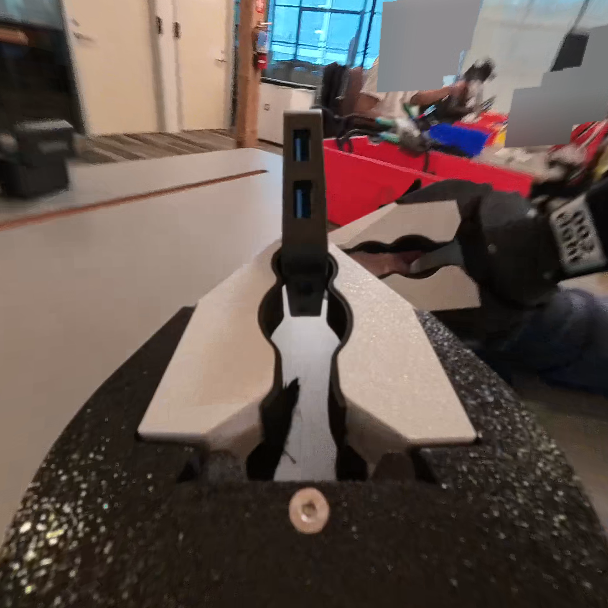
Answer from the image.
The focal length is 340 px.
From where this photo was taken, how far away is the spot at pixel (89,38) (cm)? Approximately 310.6 cm.
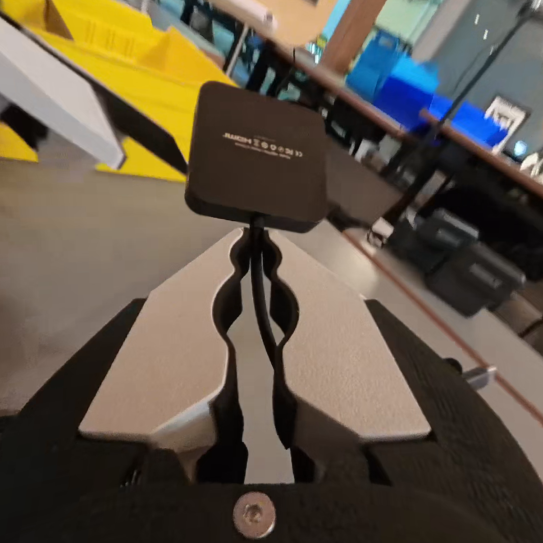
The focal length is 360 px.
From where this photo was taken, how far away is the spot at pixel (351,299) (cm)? Approximately 9.7 cm.
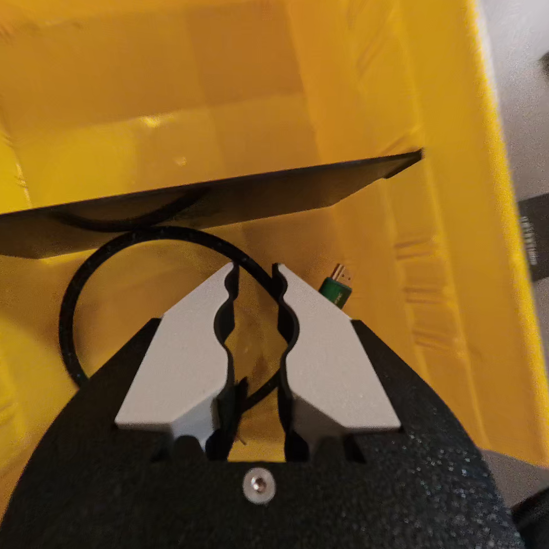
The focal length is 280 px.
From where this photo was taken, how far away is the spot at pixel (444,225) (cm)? Approximately 12.5 cm.
